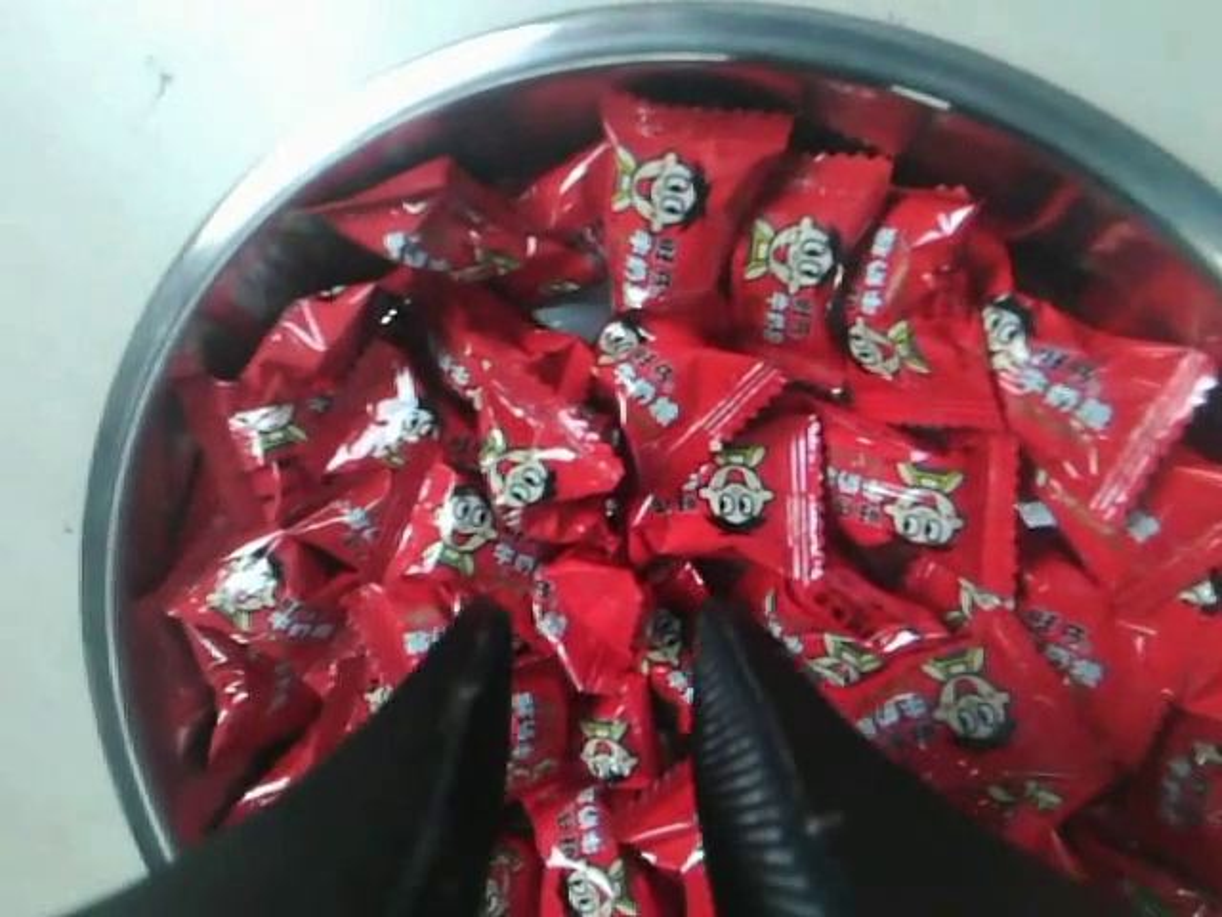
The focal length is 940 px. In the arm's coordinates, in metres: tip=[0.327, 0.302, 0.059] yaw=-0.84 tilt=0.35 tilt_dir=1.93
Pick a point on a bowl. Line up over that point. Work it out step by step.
Bowl: at (1114, 228)
Spot straight below the gripper: (696, 528)
Offset right in the picture: about 0.059 m
Offset up in the picture: about 0.056 m
Picture right, in the arm's axes = (cos(yaw), sin(yaw)) = (cos(-0.84), sin(-0.84)) = (0.667, -0.745)
Picture up, in the arm's axes = (-sin(yaw), cos(yaw)) = (0.745, 0.667)
Move = offset right * picture right + offset up * picture up = 0.059 * (0.667, -0.745) + 0.056 * (0.745, 0.667) = (0.081, -0.007) m
Goal = tip + move = (0.327, 0.302) + (0.081, -0.007) = (0.408, 0.295) m
Distance to move = sqrt(0.081^2 + (-0.007)^2) = 0.081 m
Already lined up (within 0.02 m)? 0.081 >= 0.02, so no
